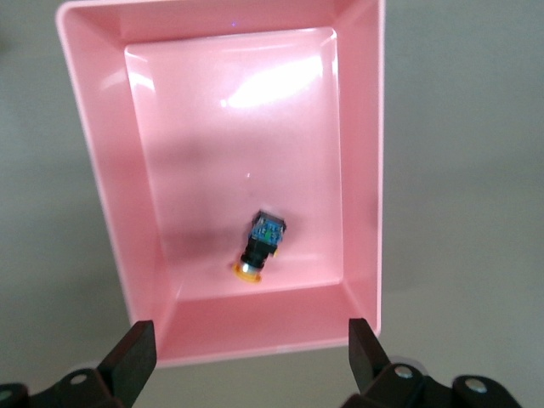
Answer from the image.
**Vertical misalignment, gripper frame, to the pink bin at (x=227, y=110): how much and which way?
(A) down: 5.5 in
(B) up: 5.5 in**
B

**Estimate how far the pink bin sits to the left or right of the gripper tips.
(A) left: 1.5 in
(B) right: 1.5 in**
A

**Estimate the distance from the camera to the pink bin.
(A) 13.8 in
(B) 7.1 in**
A

